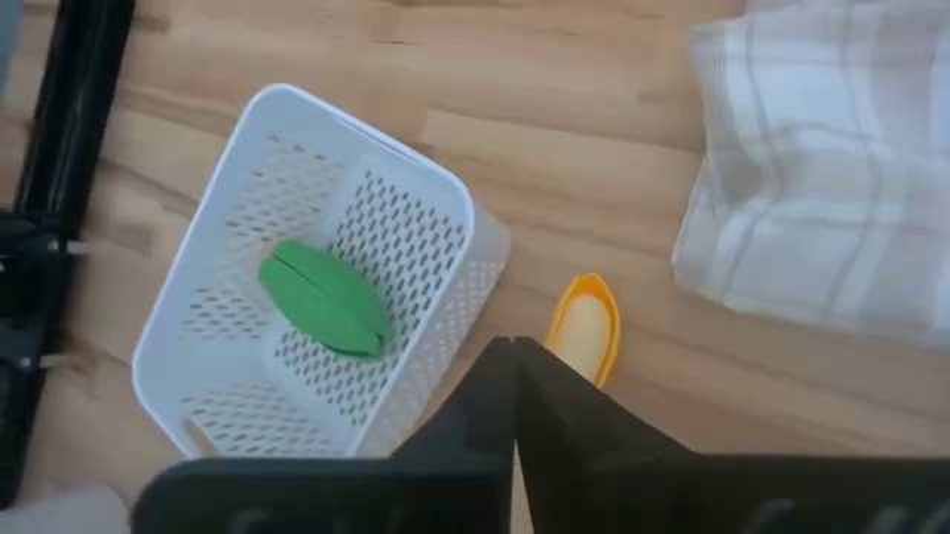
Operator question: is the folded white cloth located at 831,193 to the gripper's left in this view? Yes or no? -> No.
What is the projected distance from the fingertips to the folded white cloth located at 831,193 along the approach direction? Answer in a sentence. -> For the fingertips to be even with the folded white cloth located at 831,193, the arm must advance 3.3 inches.
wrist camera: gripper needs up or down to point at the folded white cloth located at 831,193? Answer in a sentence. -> To point right at the folded white cloth located at 831,193, the image-frame shift for the gripper is up.
